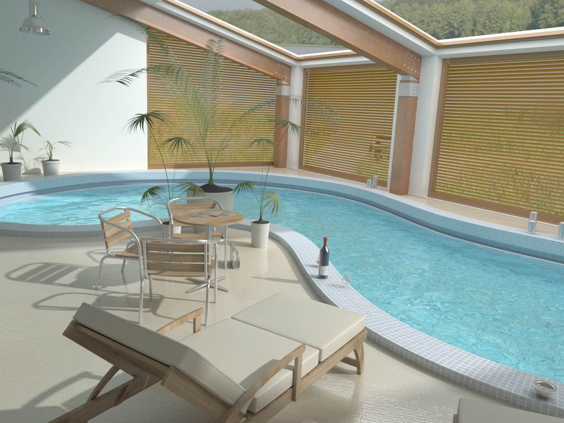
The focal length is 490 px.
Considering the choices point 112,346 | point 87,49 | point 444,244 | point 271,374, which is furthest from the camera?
point 87,49

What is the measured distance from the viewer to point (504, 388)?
3165 millimetres

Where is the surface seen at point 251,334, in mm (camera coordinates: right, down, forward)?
(-182, 744, 2965)

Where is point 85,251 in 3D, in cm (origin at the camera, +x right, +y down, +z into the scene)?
(-236, 48, 586)

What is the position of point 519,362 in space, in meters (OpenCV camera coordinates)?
(2.05, 1.30, 4.22)

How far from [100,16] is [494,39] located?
8868 millimetres

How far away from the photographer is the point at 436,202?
1041 centimetres

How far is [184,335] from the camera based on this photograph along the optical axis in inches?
152

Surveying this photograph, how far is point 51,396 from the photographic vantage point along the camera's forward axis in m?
2.98

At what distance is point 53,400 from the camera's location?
295 cm

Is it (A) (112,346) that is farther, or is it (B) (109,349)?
(B) (109,349)

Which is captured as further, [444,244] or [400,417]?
[444,244]

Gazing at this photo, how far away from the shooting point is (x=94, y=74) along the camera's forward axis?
1194cm

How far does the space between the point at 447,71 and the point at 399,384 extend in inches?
341

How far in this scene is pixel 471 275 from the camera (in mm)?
6509

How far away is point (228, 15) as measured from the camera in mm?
19437

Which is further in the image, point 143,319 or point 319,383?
point 143,319

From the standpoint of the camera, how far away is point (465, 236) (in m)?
8.38

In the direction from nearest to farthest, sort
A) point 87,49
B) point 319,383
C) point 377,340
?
point 319,383
point 377,340
point 87,49

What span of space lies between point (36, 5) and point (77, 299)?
262 inches

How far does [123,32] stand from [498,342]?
36.7 ft

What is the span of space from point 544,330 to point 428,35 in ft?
23.2

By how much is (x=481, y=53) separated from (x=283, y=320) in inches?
329
